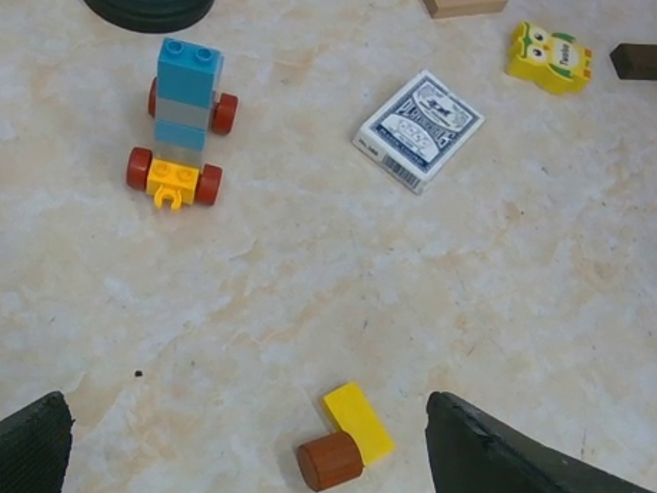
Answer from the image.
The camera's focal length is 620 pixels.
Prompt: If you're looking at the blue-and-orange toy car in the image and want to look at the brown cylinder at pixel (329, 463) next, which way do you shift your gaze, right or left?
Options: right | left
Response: right

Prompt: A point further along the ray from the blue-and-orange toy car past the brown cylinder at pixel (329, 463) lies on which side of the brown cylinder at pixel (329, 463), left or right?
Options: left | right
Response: right

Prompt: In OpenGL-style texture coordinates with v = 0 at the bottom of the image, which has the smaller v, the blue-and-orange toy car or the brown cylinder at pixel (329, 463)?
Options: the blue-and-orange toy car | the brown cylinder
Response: the brown cylinder

